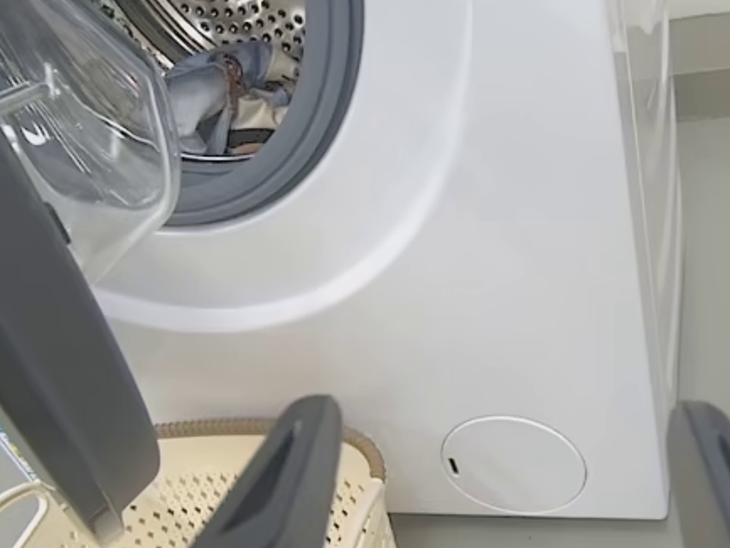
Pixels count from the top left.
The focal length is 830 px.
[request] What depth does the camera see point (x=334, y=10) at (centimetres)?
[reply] 44.7
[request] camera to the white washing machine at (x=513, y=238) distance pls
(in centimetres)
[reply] 47.5
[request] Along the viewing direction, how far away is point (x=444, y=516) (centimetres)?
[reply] 66.6
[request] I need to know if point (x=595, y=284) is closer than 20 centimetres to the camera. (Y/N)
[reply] N
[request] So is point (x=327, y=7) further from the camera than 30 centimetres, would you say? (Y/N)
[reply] Y
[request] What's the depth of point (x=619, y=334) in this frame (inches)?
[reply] 19.3
